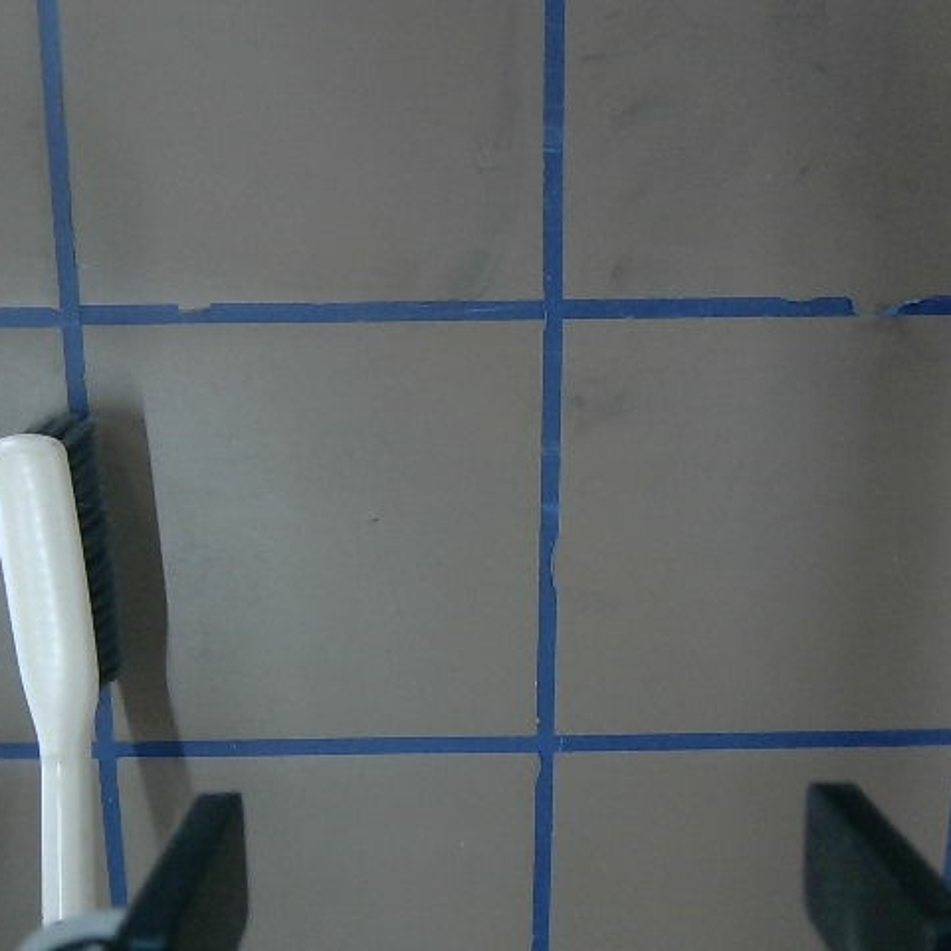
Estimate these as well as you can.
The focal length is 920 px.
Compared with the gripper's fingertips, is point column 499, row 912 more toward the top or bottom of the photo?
bottom
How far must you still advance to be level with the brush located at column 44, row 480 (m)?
approx. 0.268 meters
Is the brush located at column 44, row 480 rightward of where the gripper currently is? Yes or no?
no
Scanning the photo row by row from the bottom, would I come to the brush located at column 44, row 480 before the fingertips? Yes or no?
no
